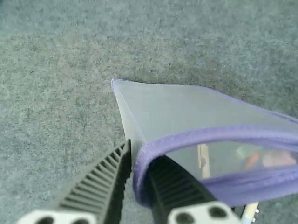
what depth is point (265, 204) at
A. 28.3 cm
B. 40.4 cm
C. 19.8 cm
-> A. 28.3 cm
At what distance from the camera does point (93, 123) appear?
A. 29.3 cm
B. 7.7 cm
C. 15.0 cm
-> A. 29.3 cm
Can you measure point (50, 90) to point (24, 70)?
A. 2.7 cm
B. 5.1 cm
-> B. 5.1 cm
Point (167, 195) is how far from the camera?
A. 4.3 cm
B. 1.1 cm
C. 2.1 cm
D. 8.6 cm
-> D. 8.6 cm
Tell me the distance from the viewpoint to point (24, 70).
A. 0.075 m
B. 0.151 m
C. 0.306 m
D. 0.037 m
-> C. 0.306 m
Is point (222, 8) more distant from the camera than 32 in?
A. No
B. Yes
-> A. No
